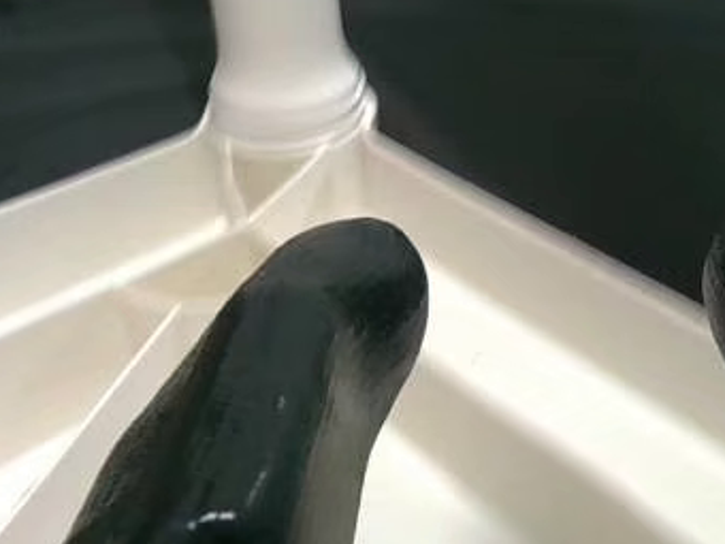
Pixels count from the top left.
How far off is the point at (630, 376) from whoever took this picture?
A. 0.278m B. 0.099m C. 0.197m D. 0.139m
C

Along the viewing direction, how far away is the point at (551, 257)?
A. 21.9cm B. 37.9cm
A

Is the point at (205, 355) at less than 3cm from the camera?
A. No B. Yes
A

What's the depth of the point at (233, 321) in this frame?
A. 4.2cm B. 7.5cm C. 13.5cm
B

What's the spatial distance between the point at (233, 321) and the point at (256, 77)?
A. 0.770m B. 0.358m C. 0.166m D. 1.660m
C

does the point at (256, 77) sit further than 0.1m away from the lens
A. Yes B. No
A

